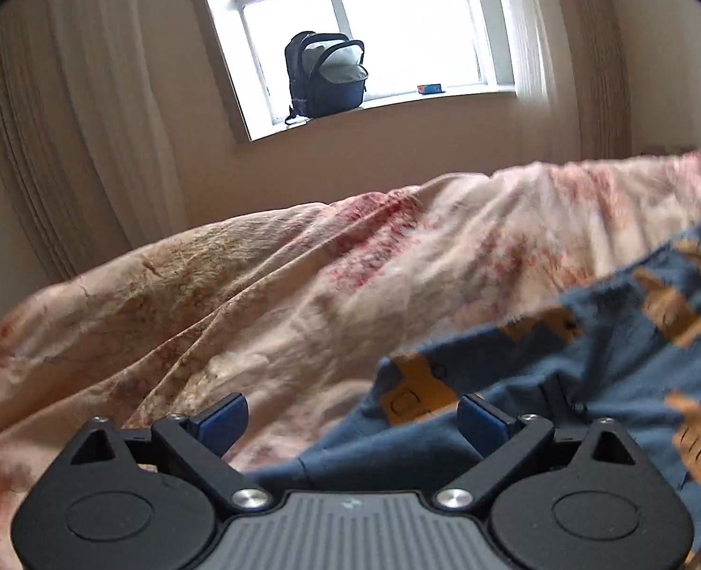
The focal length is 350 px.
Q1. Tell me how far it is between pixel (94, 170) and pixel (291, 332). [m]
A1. 1.685 m.

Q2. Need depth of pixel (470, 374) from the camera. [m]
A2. 0.191 m.

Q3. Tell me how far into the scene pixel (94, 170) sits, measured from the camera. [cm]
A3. 128.9 cm.

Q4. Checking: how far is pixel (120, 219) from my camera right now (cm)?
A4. 142.3 cm.

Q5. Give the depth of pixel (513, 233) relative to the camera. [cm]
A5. 27.9 cm.

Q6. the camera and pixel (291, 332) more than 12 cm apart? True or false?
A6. True.

